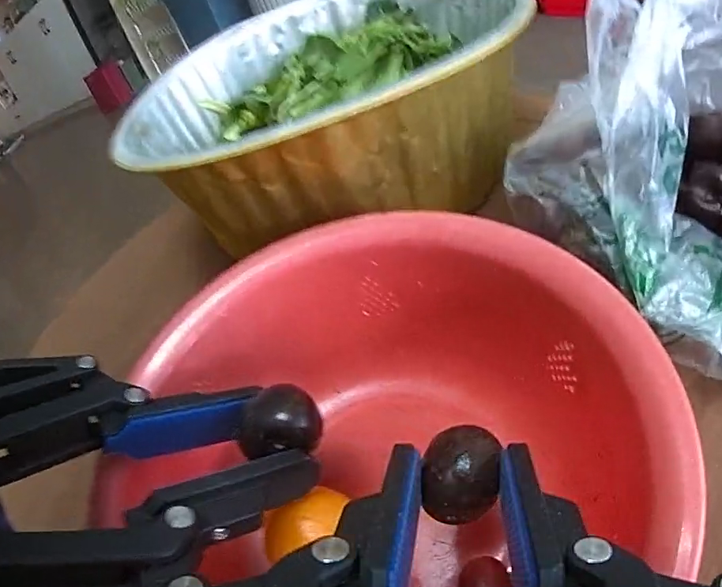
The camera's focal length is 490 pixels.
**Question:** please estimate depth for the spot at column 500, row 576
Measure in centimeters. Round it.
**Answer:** Around 12 centimeters.

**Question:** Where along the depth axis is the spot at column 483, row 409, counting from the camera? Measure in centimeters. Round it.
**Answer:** Depth: 16 centimeters.

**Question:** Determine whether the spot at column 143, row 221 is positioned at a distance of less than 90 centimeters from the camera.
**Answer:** No.

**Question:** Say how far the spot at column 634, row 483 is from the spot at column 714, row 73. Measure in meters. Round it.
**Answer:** Around 0.17 meters.

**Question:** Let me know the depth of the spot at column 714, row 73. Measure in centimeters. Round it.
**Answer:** Maybe 14 centimeters.

